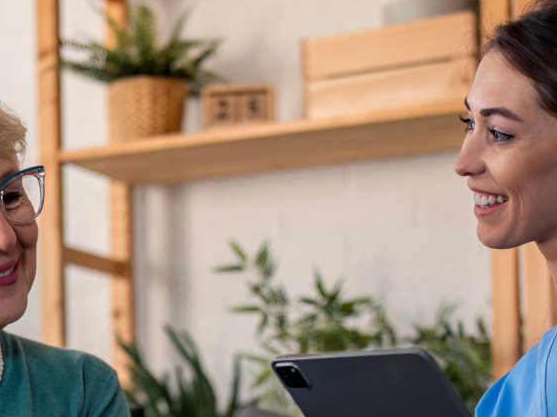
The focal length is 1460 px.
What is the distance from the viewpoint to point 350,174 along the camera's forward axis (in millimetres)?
3262

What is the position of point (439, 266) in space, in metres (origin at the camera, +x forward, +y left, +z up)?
(3.16, -0.35, -0.13)

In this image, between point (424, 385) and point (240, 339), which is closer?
point (424, 385)

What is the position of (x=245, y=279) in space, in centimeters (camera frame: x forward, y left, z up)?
(333, 7, -16)

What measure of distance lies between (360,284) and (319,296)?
0.10m

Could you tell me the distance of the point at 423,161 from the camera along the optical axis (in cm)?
319

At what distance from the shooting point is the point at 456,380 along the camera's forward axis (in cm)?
285

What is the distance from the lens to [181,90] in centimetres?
312

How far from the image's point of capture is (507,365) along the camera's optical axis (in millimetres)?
2739

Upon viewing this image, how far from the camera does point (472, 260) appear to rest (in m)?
3.13

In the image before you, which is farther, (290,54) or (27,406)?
(290,54)

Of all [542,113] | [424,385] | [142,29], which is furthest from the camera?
[142,29]

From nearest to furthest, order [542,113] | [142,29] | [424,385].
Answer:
[424,385]
[542,113]
[142,29]

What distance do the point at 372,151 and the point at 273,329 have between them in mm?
465

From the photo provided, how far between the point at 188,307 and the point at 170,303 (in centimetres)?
5

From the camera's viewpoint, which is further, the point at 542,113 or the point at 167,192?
the point at 167,192

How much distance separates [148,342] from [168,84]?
0.67 meters

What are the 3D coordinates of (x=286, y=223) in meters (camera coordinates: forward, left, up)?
(3.32, -0.02, -0.03)

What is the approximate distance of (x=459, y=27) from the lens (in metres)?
2.79

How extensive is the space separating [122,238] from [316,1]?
0.71 meters

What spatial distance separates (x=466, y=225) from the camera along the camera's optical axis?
10.3ft

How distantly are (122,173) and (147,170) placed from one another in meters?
0.07

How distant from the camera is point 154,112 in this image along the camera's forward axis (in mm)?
3071
